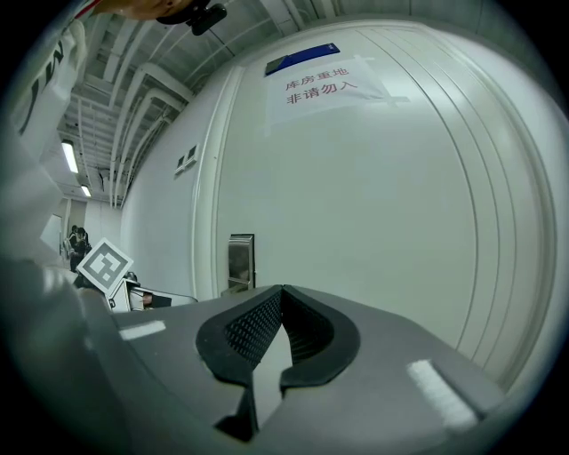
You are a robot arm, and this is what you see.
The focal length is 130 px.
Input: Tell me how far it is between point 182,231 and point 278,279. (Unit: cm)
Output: 41.6
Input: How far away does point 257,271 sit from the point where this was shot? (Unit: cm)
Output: 27.0
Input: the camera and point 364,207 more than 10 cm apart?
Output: Yes
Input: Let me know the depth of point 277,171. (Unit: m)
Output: 0.271
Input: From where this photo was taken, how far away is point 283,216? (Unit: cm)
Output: 25.6
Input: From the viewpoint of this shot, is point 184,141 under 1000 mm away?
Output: Yes
